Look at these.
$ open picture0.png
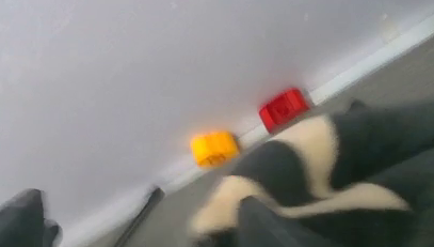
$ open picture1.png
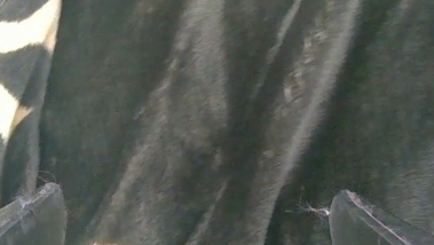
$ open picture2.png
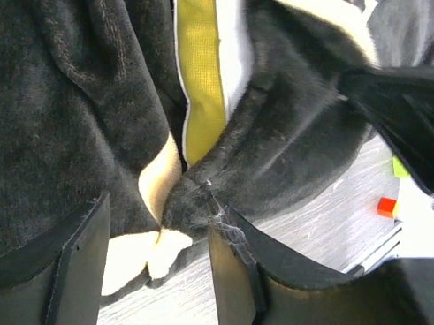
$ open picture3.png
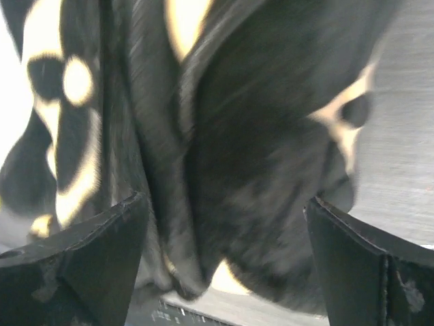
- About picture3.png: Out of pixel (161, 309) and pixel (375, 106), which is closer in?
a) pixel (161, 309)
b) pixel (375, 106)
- b)
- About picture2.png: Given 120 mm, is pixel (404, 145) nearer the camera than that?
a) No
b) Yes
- a)
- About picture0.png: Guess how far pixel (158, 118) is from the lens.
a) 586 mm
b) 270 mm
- a)
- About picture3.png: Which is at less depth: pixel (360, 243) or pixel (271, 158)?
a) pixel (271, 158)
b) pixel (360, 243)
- b)
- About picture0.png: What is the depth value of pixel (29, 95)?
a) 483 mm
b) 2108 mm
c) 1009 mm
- a)
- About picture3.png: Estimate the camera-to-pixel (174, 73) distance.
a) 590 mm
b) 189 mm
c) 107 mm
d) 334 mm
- b)
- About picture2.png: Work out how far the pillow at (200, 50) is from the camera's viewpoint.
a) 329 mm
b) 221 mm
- b)
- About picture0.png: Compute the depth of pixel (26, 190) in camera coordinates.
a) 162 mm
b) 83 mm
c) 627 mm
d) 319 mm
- c)
